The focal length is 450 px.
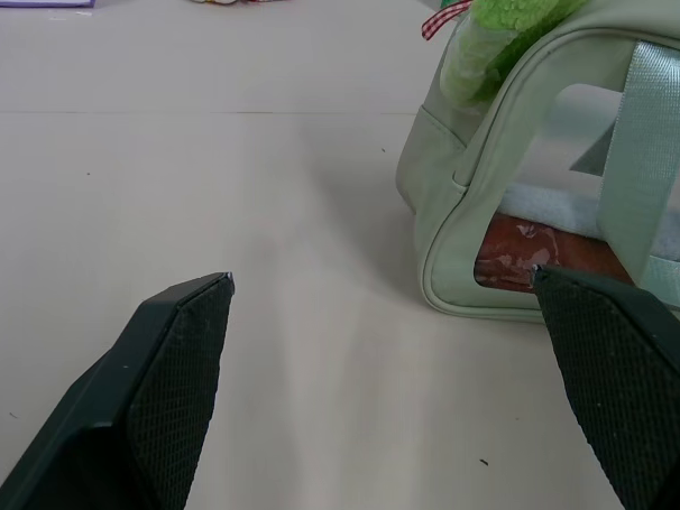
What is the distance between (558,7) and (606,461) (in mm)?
142

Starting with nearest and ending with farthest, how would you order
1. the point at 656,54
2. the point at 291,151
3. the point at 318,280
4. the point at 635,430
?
the point at 635,430 → the point at 656,54 → the point at 318,280 → the point at 291,151

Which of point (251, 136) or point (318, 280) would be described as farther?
point (251, 136)

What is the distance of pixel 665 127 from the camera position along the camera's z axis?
6.21 inches

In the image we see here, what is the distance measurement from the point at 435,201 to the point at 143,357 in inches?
6.31

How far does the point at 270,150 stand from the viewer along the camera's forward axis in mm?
296

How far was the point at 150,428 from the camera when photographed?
6.2cm

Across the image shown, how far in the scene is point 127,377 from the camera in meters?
0.061

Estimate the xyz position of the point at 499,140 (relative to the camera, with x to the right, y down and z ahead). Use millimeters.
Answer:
(62, -44, 170)

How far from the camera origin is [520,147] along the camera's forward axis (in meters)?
0.173

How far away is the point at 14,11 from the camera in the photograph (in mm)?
357

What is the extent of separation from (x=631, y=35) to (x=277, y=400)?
0.601 ft

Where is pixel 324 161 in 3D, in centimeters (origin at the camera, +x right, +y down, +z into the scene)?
(-1.0, -6.3, 30.0)

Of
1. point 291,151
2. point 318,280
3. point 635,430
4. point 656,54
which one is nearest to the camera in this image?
point 635,430

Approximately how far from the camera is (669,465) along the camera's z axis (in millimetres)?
60

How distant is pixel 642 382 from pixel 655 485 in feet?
0.047

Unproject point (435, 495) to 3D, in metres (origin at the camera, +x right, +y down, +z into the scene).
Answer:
(0.036, 0.091, 0.164)

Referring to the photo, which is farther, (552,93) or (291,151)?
(291,151)

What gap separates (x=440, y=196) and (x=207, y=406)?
0.147 meters

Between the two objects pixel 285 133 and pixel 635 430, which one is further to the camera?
pixel 285 133

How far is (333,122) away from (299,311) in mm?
179

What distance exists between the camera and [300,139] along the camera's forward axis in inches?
12.29

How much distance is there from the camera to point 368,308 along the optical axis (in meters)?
0.222
